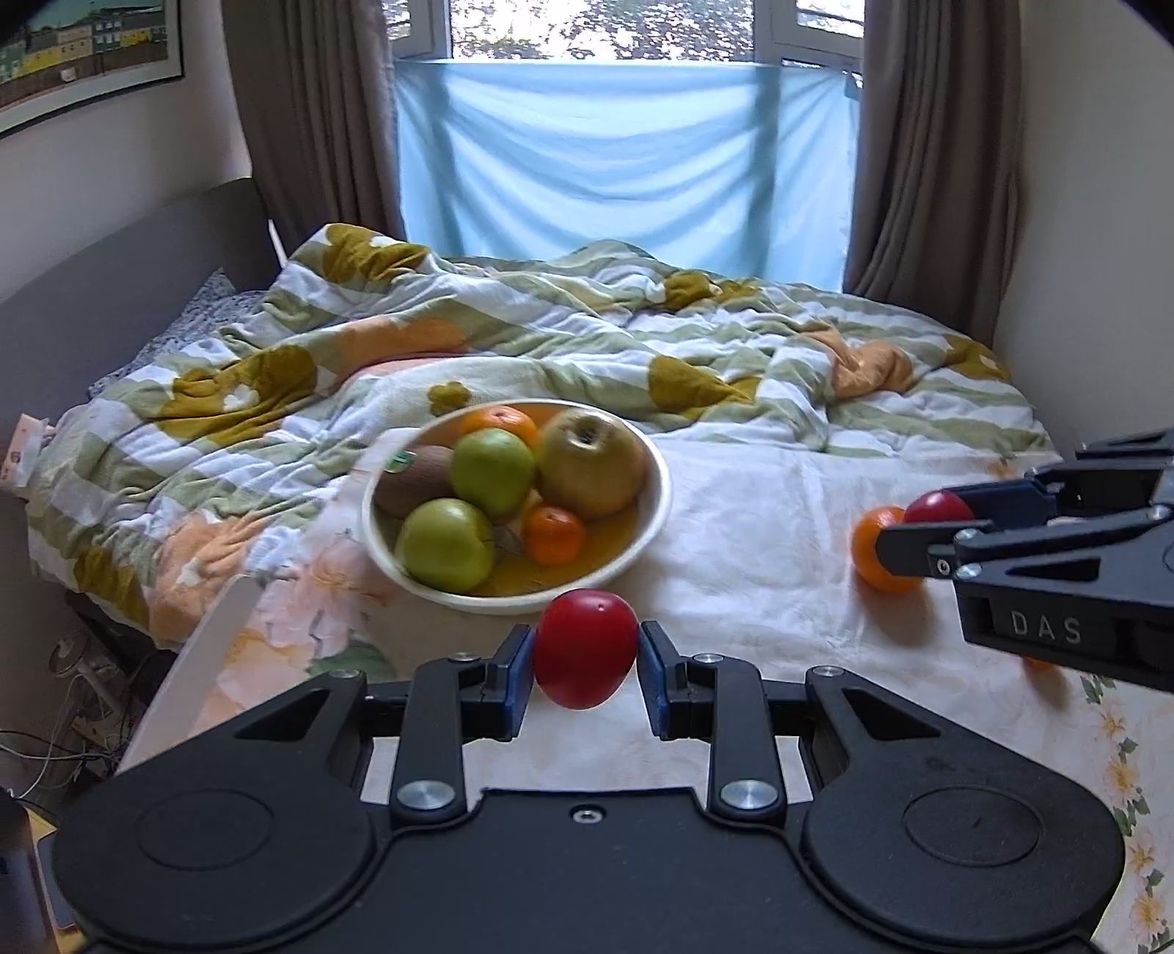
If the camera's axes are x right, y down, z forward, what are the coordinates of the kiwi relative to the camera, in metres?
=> [-0.106, -0.021, 0.324]
